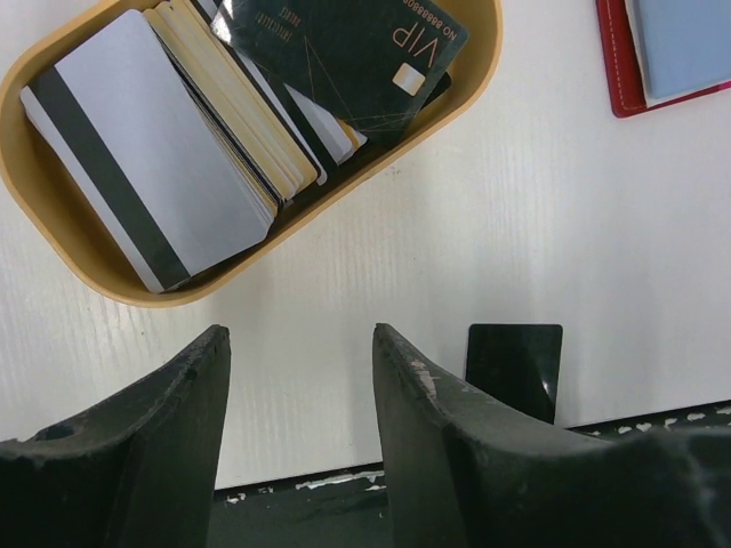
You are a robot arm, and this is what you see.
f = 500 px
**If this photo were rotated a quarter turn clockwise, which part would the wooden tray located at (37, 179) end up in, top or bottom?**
top

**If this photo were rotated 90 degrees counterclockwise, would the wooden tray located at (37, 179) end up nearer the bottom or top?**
bottom

